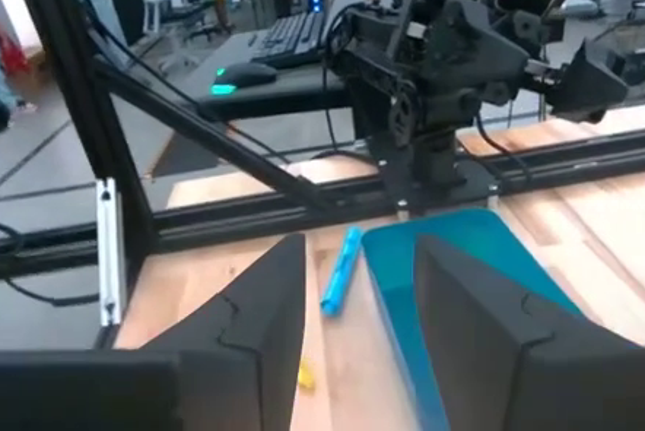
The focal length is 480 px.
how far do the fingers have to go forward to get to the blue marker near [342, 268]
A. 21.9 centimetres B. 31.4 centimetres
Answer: B
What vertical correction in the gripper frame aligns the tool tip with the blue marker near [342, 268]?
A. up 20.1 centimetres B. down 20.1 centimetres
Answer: B
